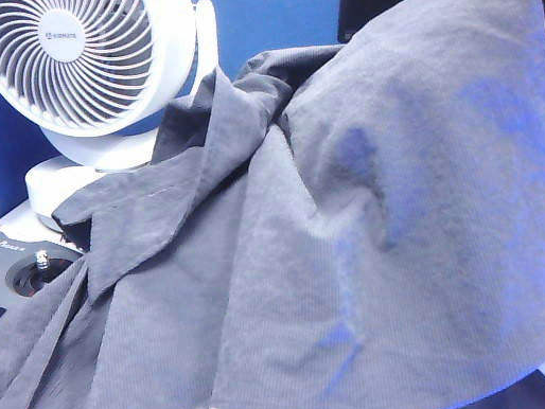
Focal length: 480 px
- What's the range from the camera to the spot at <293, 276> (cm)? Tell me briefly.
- Looking through the camera, the spot at <293, 276> is about 23.6 cm away.
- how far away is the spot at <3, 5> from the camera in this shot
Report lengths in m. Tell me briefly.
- From where the picture was taken, the spot at <3, 5> is about 0.430 m away.
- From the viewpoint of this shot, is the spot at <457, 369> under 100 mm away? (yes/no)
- No.
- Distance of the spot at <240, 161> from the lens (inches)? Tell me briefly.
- In camera coordinates, the spot at <240, 161> has a depth of 11.0 in.
